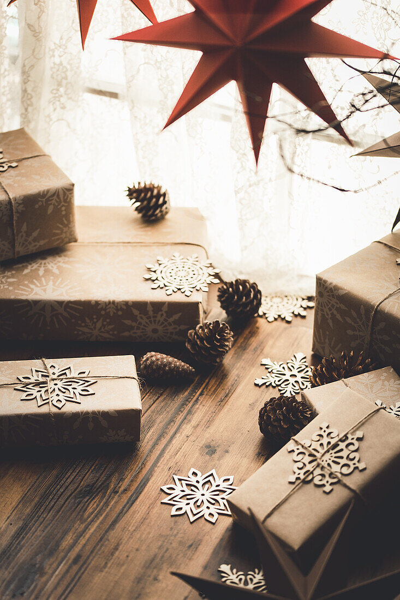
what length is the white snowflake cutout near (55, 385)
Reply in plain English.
At full length, the white snowflake cutout near (55, 385) measures close to 0.076 m.
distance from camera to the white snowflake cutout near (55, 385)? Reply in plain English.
The camera sees the white snowflake cutout near (55, 385) at a depth of 0.787 m.
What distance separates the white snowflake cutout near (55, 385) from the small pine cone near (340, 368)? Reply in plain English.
distance from the white snowflake cutout near (55, 385) to the small pine cone near (340, 368) is roughly 0.274 m
